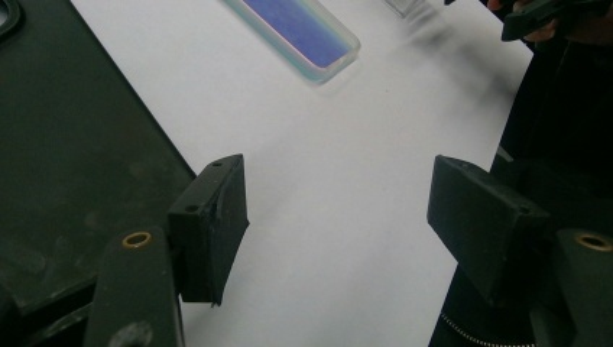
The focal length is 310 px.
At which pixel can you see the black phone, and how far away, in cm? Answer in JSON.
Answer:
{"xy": [64, 161], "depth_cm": 12.3}

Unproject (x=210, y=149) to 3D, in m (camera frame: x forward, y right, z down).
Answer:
(0.166, -0.051, -0.013)

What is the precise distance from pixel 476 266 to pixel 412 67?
0.856 ft

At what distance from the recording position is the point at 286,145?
0.190 metres

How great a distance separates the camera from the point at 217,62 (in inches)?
7.71

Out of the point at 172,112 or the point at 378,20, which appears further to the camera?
the point at 378,20

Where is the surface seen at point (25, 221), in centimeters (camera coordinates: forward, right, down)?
(11.0, -9.9, 1.7)

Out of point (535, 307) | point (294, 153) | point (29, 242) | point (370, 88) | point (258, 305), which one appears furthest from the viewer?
point (370, 88)

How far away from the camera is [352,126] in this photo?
0.735 feet

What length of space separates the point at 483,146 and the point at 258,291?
25.3 cm

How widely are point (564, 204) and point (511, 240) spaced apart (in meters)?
0.283

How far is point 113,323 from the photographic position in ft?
0.150

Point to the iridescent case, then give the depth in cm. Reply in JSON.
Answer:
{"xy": [299, 29], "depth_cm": 24.9}

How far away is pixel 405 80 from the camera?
0.286 meters

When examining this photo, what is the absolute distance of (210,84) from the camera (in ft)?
0.610

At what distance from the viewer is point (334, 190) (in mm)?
191

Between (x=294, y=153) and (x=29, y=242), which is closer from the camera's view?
(x=29, y=242)

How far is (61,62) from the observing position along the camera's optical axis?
0.463 ft

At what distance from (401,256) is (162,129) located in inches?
5.95
